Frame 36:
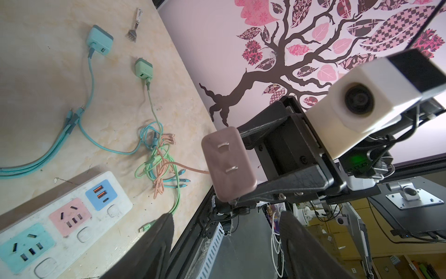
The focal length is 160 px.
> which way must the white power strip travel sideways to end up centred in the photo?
right
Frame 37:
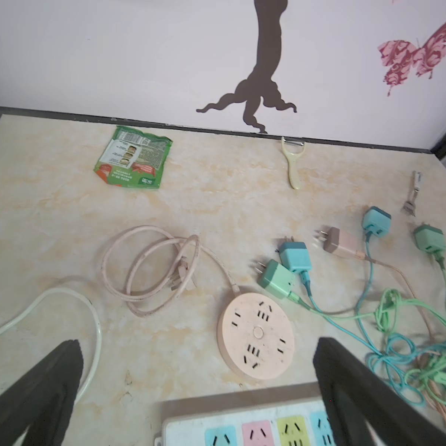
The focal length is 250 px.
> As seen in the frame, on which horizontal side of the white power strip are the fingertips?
left
